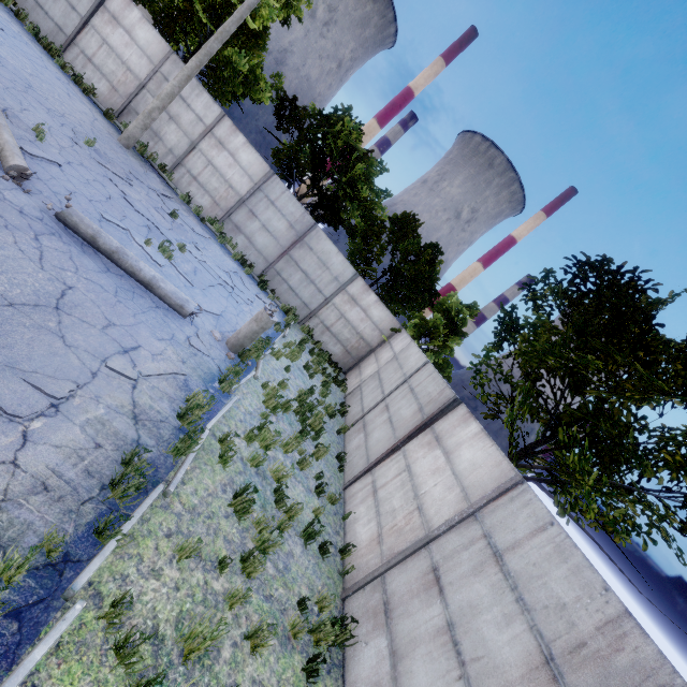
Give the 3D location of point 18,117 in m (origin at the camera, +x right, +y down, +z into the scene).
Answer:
(-7.53, -5.24, 7.97)

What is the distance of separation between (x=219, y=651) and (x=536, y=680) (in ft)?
11.0

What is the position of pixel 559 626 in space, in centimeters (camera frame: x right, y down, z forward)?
(231, 302, 367)

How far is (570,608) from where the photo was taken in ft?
12.2

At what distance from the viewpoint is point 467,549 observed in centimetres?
512

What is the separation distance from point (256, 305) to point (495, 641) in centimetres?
1167

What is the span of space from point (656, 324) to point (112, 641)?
9507mm

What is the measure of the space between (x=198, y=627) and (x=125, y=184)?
11948mm

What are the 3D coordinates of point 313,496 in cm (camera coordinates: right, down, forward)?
(-64, 334, 750)

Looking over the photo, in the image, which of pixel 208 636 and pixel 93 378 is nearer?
pixel 208 636

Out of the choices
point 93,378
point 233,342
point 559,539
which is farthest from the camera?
point 233,342

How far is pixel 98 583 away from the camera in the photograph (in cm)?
334

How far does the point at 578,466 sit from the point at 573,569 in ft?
13.6

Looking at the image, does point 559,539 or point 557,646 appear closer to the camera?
point 557,646

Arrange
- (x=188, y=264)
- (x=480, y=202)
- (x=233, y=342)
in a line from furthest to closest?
(x=480, y=202)
(x=188, y=264)
(x=233, y=342)

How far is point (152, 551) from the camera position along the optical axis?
3.96 metres

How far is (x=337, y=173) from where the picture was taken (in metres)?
20.6

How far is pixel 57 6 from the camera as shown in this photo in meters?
13.4

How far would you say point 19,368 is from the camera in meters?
4.13

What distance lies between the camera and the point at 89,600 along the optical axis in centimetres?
320

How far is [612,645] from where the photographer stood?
3.29 meters

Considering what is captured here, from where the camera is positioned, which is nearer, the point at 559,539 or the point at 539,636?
the point at 539,636

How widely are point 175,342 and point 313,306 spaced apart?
9655 millimetres
